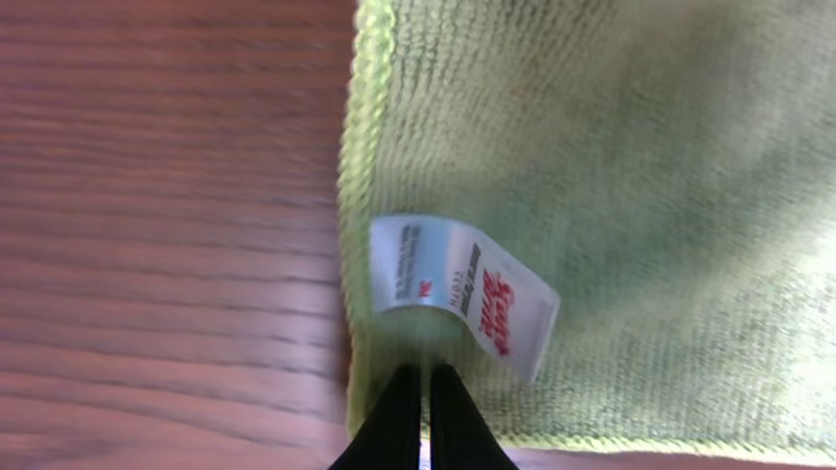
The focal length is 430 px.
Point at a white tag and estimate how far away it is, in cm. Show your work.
Position in the image: (442, 268)
Opposite edges: (372, 247), (551, 326)
Span in pixels = sqrt((551 - 372)^2 + (326 - 247)^2) = 196 px
Real span ≈ 4.3 cm
Distance = focal length * real span / span in pixels = 430 * 4.3 / 196 = 9.4 cm
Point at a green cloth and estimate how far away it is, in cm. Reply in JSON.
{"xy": [608, 128], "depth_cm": 8.7}
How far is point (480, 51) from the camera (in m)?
0.082
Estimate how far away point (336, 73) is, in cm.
8.7
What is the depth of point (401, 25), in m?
0.082
